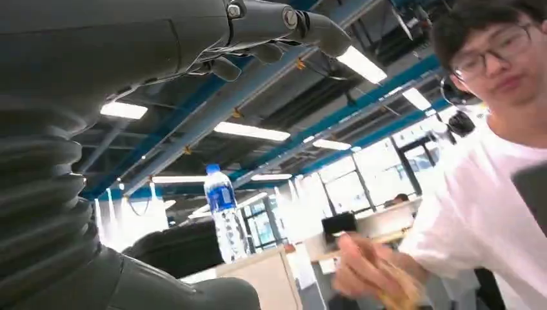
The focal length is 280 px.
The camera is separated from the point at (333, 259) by 2.30 meters.
